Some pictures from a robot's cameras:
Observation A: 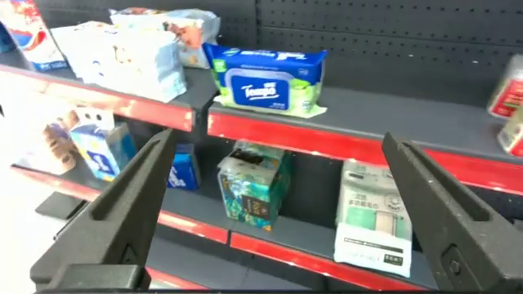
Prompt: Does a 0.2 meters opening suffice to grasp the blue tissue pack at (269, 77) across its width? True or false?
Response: true

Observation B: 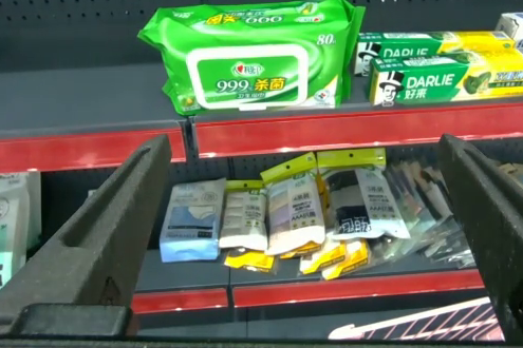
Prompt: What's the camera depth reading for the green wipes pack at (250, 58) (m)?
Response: It's 0.325 meters away.

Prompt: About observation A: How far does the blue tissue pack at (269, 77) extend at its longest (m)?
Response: It's 0.168 meters long.

